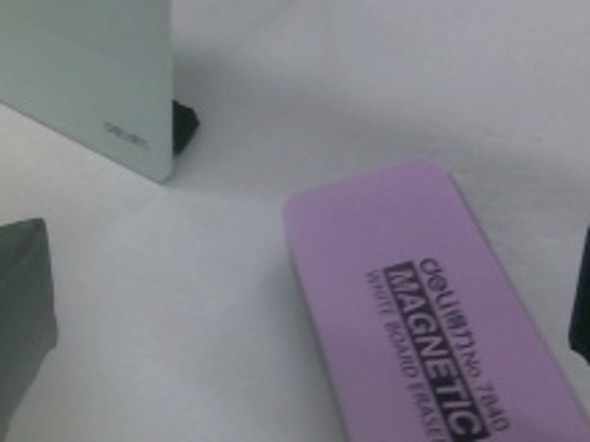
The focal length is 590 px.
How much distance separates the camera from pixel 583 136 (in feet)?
0.69

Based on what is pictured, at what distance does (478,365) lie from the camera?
0.14 meters

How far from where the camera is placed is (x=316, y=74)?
0.24 meters

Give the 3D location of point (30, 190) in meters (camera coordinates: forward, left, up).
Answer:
(0.218, 0.102, 0.012)

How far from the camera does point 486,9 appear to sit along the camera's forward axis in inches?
9.93

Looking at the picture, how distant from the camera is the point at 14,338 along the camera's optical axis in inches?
3.08

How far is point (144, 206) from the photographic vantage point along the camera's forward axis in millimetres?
209

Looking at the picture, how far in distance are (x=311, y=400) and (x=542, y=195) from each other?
0.10 metres

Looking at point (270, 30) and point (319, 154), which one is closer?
point (319, 154)

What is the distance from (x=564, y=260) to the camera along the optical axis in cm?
18.3

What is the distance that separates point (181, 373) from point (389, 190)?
0.265 ft

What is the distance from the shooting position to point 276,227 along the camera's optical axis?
0.20 m

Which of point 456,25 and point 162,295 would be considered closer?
point 162,295

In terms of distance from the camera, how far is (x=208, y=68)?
24.7cm

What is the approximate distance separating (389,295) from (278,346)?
0.04m

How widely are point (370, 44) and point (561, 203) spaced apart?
10.2 cm

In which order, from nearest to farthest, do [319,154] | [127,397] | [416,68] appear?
[127,397]
[319,154]
[416,68]

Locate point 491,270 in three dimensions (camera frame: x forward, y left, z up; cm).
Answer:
(15.1, -4.9, -1.2)

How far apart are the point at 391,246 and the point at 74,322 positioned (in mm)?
104

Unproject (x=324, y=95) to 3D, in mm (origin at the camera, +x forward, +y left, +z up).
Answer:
(232, -11, 50)

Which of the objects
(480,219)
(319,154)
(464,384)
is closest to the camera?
(464,384)

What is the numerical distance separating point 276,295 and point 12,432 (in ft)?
0.29

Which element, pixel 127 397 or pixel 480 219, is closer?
pixel 127 397
